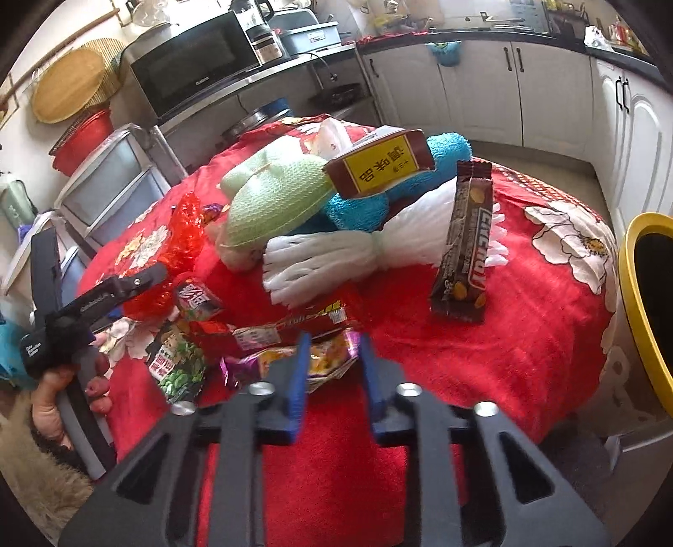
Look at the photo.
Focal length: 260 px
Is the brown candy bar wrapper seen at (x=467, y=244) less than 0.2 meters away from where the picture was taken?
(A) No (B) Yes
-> (B)
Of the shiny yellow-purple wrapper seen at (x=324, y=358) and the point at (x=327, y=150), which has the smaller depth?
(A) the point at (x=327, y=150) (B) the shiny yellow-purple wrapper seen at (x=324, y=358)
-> (B)
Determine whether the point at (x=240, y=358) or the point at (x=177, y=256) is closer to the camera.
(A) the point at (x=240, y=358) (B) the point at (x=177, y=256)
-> (A)
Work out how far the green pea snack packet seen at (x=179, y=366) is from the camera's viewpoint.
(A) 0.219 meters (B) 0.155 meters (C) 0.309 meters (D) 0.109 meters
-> (B)
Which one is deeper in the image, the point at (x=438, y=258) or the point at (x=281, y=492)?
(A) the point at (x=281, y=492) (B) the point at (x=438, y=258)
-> (B)
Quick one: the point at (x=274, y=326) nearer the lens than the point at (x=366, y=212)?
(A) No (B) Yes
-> (B)
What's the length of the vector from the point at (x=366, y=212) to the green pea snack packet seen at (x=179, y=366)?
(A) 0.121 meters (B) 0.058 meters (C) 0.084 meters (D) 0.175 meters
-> (D)
